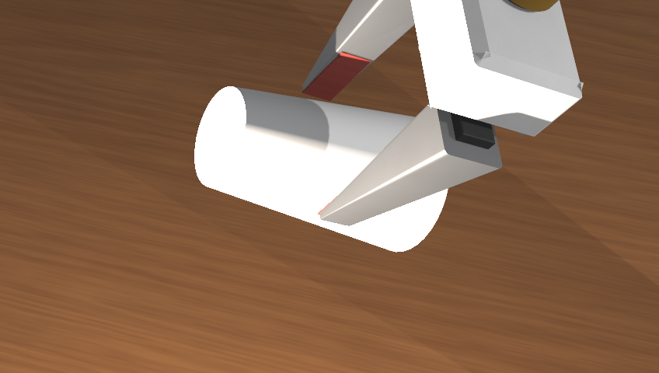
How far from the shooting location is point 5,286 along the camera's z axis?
122.4 centimetres

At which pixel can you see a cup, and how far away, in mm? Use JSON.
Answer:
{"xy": [305, 159], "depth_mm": 717}

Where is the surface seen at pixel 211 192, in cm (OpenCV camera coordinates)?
(-10.4, 0.5, 130.9)

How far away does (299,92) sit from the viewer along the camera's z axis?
4.654ft

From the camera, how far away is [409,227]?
29.67 inches

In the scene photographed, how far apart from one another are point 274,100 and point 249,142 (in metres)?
0.030

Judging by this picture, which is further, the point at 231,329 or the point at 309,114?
the point at 231,329

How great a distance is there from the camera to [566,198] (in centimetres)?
129.2

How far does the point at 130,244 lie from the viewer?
126.0cm

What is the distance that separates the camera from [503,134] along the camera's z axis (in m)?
1.362

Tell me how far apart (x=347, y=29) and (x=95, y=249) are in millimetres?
579

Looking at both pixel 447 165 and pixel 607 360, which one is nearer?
pixel 447 165

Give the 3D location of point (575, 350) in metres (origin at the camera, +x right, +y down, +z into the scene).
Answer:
(0.191, 0.128, 1.155)

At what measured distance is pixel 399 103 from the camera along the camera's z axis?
140.1 cm

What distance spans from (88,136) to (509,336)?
449mm

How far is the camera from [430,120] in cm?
64.9

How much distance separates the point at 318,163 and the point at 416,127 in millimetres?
77

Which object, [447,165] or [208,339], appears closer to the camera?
[447,165]
